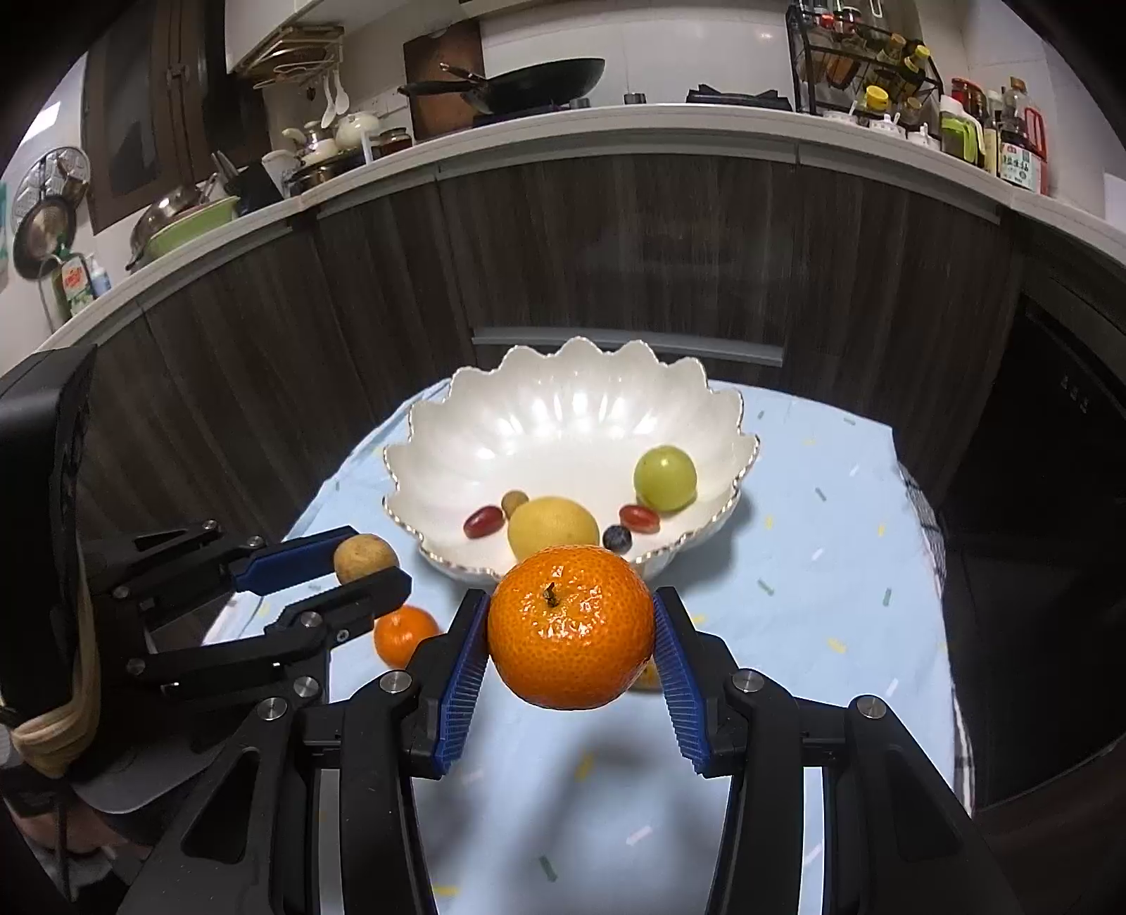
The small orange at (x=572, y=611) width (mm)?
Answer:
About 43 millimeters
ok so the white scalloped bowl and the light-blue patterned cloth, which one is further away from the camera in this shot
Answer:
The white scalloped bowl
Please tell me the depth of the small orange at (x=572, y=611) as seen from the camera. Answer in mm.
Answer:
About 100 millimeters
